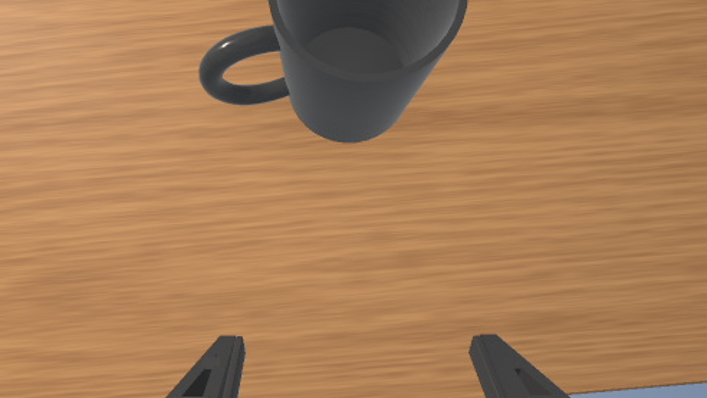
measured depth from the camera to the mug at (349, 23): 0.217 meters
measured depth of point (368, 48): 0.221 meters
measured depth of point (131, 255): 0.203 meters
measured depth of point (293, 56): 0.134 meters
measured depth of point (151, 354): 0.200 meters
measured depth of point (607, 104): 0.235 meters
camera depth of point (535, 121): 0.230 meters
